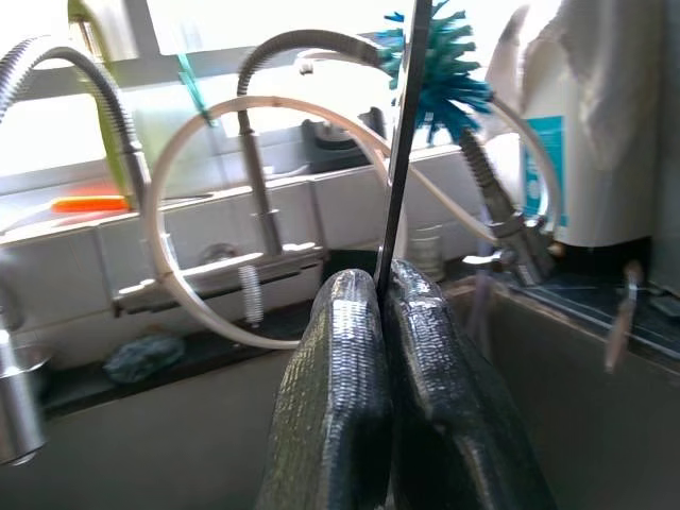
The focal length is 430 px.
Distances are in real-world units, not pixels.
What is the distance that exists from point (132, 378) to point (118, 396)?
1.8 centimetres

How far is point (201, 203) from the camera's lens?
1.341 feet

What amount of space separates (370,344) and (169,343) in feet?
1.174

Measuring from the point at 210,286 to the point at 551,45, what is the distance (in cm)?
34.8

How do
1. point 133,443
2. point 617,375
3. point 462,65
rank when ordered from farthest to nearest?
1. point 133,443
2. point 617,375
3. point 462,65

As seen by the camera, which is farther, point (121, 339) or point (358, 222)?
point (358, 222)

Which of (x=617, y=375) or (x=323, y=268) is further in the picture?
(x=323, y=268)

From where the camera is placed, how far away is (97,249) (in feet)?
1.213

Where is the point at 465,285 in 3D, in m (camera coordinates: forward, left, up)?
(0.444, -0.127, -0.031)

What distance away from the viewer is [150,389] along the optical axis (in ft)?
1.172

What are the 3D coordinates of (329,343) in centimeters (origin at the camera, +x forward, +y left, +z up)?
(6.6, 0.2, -1.4)

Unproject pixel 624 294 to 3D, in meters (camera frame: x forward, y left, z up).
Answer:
(0.351, -0.233, -0.033)

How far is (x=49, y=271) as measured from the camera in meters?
0.366

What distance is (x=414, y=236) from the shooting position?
44.4cm

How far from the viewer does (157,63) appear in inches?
15.28

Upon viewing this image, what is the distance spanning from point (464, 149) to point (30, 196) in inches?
16.58

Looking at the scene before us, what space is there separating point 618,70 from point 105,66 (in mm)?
424

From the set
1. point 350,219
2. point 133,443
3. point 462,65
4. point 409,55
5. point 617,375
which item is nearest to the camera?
point 409,55

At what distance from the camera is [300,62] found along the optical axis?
0.353 metres

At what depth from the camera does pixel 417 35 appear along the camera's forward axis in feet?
0.235

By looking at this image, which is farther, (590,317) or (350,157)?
(350,157)

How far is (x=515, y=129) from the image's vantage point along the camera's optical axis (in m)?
0.339

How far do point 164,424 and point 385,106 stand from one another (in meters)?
0.383
